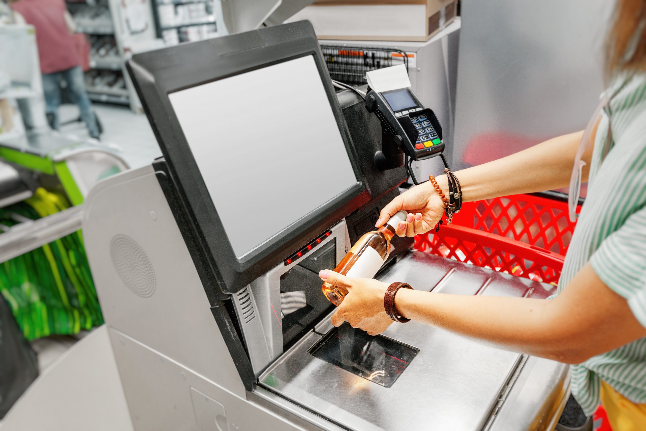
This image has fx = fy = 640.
The real-world length of the black leather bracelet located at x=451, y=195 comes to approximately 7 centimeters.
A grasp on the card payment terminal located at x=404, y=115 requires a jaw opening of about 7 centimeters.
The range from the camera to the printed receipt paper located at x=388, y=79 is 95 centimeters.
The maximum extent of the beaded bracelet located at x=441, y=197 is roughly 7 centimeters.
At its longest, the card payment terminal located at x=404, y=115 measures roughly 17 centimeters.
